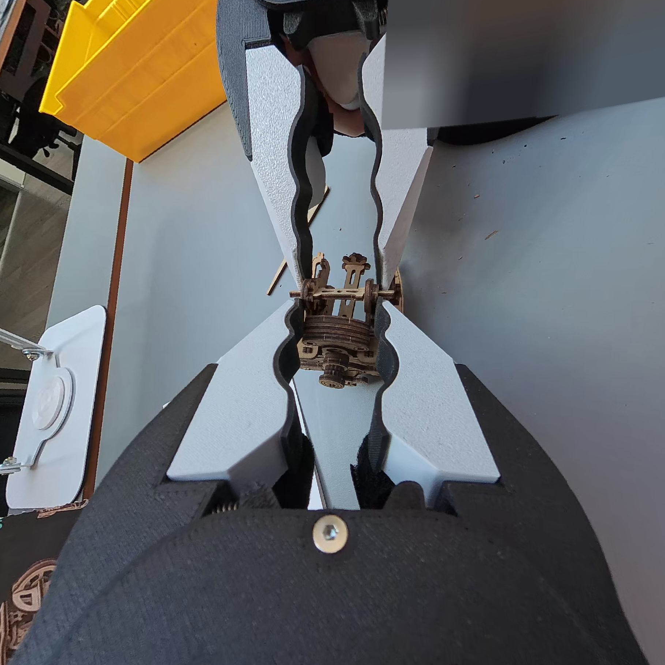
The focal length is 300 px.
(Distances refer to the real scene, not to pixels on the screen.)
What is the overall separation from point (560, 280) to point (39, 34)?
9.765ft

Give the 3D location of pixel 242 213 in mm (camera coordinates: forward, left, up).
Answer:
(296, 90, 120)

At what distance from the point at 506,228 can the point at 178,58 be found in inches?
14.65

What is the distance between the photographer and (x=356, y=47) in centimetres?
13.1

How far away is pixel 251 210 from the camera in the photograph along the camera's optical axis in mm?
291

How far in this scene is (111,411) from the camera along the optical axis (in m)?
0.32

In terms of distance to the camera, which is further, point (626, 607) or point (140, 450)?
point (626, 607)

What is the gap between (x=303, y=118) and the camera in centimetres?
12.5

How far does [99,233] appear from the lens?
0.44 m

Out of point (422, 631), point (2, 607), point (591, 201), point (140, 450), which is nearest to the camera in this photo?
point (422, 631)

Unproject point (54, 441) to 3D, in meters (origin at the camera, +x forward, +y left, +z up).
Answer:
(0.350, 0.320, -0.125)

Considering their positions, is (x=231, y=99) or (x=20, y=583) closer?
(x=231, y=99)

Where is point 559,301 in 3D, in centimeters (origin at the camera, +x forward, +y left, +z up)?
(15.5, -12.2, 1.7)

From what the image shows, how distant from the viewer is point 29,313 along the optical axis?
249.9 centimetres

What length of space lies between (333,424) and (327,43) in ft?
0.67

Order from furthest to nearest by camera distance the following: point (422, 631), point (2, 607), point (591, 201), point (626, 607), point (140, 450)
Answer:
point (2, 607), point (591, 201), point (626, 607), point (140, 450), point (422, 631)

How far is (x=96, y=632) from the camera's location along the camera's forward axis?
42mm

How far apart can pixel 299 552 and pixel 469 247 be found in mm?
187

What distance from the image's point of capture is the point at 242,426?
0.07 m

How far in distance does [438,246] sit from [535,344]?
0.08 m

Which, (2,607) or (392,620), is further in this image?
(2,607)

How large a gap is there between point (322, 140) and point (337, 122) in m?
0.02

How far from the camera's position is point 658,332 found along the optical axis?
0.13 metres
